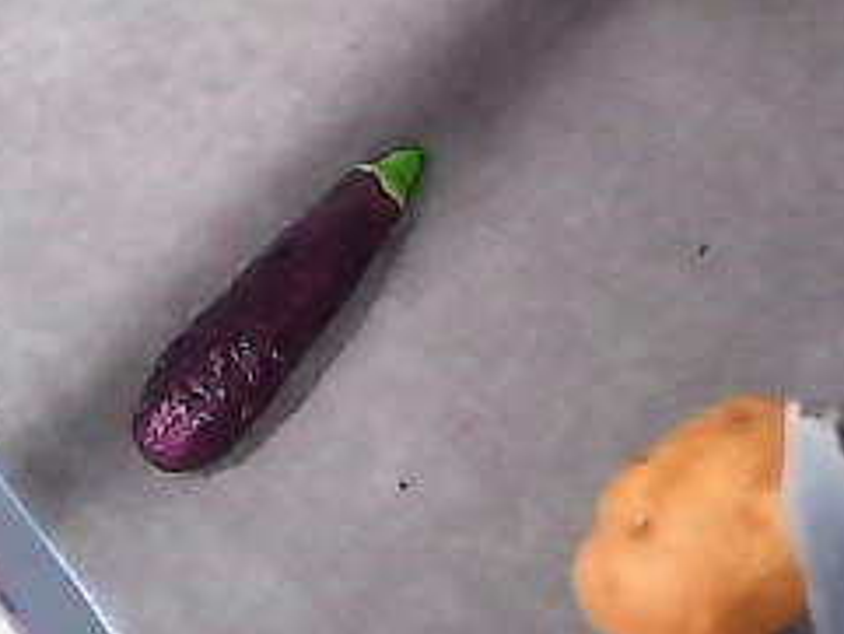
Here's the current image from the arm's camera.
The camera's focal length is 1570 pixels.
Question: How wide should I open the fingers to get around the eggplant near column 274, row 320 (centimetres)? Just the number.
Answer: 4.0

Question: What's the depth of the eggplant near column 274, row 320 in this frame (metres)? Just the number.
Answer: 0.623

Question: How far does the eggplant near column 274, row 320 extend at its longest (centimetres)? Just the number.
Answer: 17.2

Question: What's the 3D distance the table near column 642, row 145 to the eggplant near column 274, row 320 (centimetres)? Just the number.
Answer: 16.1

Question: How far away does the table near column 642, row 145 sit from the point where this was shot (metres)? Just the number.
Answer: 0.625

